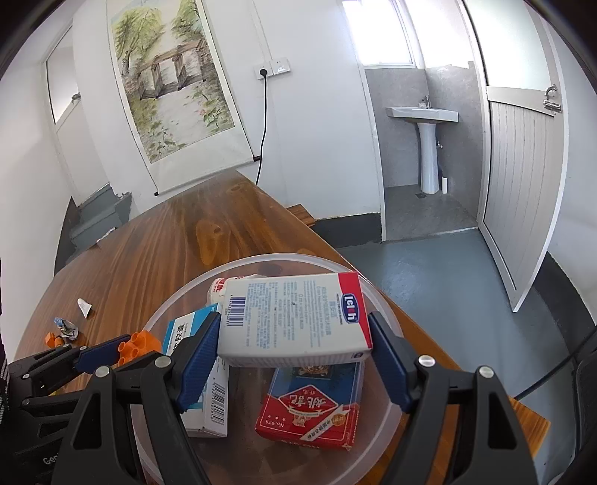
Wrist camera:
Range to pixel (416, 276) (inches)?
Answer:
About 45.3 in.
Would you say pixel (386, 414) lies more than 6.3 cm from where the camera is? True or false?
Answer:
true
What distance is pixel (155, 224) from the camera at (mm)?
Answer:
Looks like 553 mm.
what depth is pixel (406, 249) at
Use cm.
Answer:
134.6 cm.
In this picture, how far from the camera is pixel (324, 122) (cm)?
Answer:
The camera is 102.7 cm from pixel (324, 122).
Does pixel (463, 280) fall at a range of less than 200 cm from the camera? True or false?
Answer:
true
